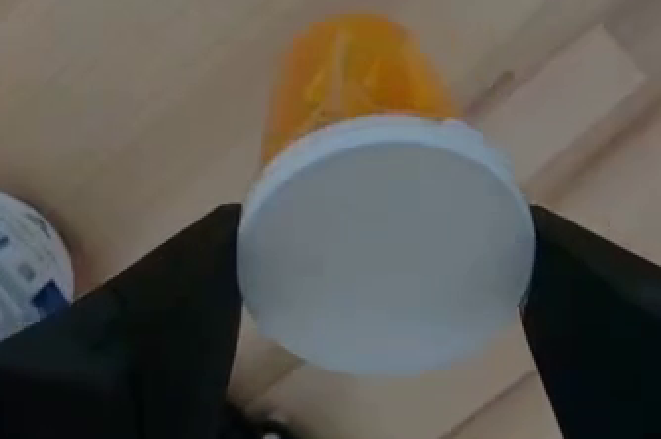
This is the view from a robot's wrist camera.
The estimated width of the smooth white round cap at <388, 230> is 43 mm.
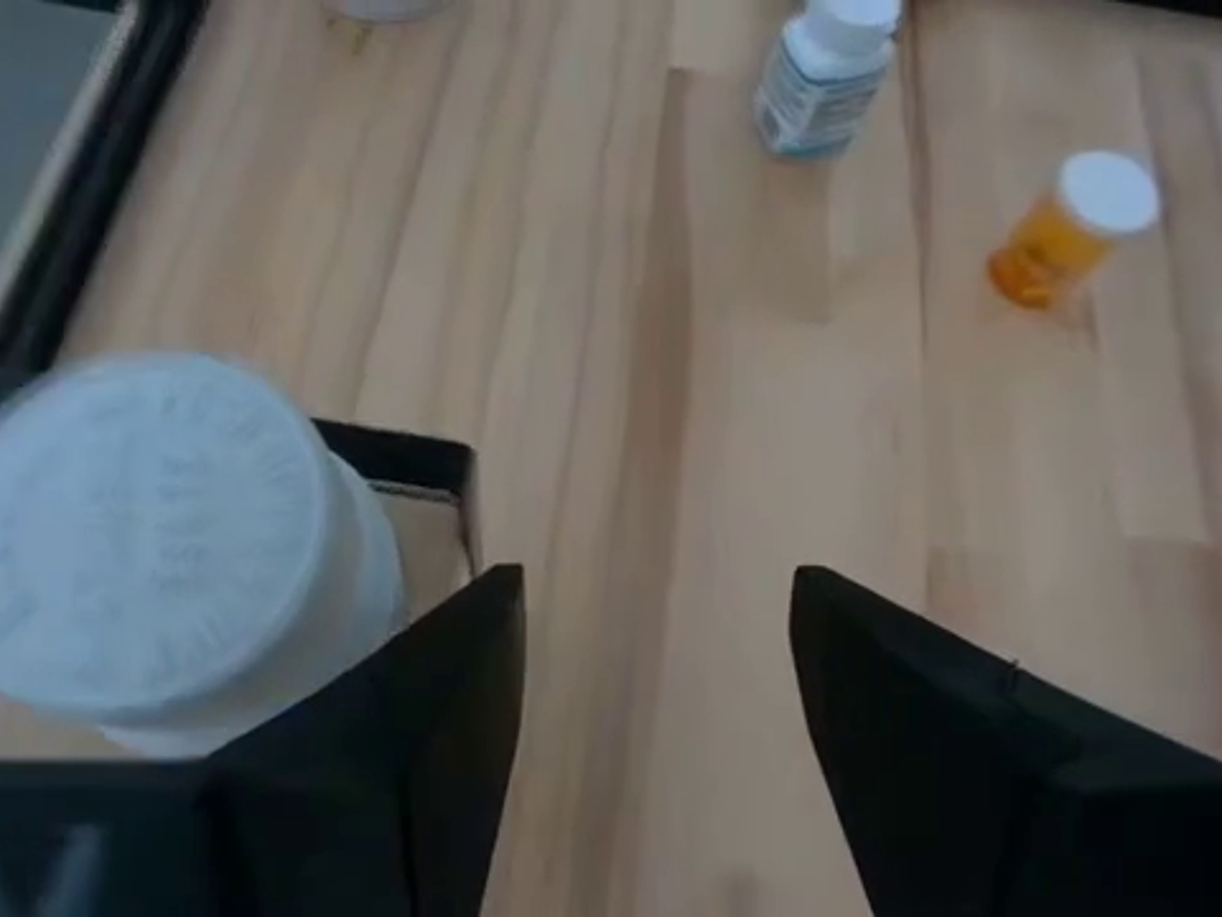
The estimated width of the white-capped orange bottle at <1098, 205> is 38 mm.
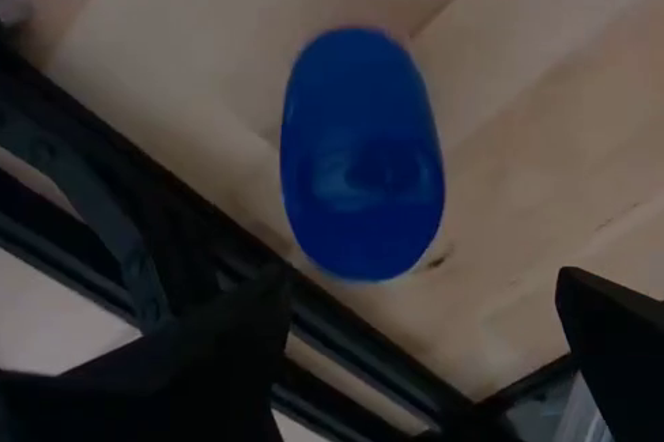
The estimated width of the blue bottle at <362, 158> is 38 mm.
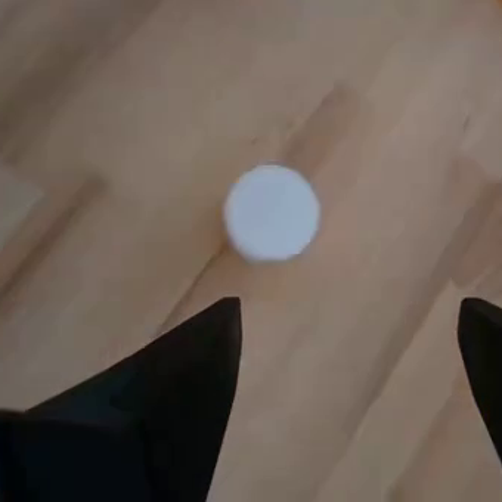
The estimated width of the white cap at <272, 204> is 45 mm.
